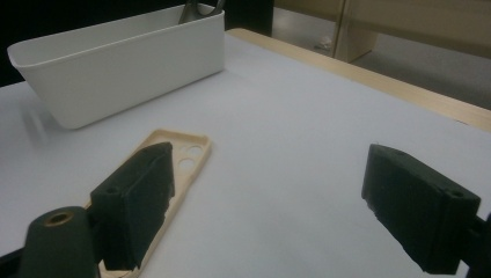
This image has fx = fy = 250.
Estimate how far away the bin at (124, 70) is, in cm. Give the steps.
True span ≈ 25.6 cm
Opposite edges: (33, 88), (224, 42)
Span in pixels = √((224 - 33)² + (88 - 42)²) = 196 px
Depth = focal length · true span / span in pixels = 250 · 25.6 / 196 = 32.7 cm
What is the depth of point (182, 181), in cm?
25.8
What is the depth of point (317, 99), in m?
0.368
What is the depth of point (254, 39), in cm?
61.4
